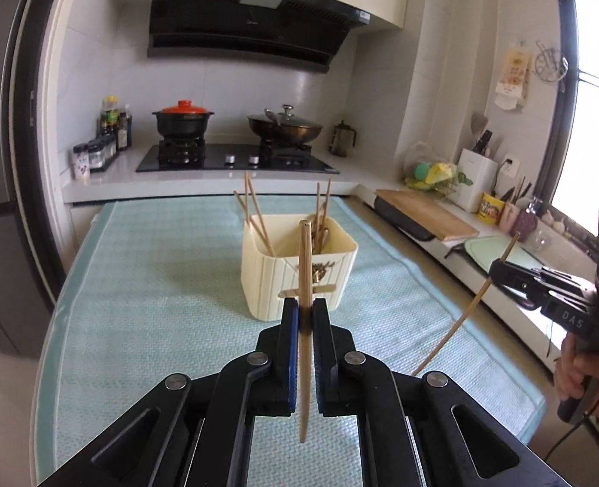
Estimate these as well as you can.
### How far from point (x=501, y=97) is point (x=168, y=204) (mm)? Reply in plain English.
As the crow flies, point (x=168, y=204) to point (x=501, y=97) is 1331 mm.

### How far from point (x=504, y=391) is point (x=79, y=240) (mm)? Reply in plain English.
As the crow flies, point (x=79, y=240) to point (x=504, y=391) is 1182 mm.

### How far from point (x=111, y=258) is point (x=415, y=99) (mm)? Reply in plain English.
As the crow flies, point (x=415, y=99) to point (x=111, y=258) is 1209 mm.

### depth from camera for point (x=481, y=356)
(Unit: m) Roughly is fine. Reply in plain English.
The distance between the lens and point (x=481, y=356) is 0.39 m.

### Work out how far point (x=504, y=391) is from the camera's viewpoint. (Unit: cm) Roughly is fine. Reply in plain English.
In camera coordinates, point (x=504, y=391) has a depth of 31 cm.

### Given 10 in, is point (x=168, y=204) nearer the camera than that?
no

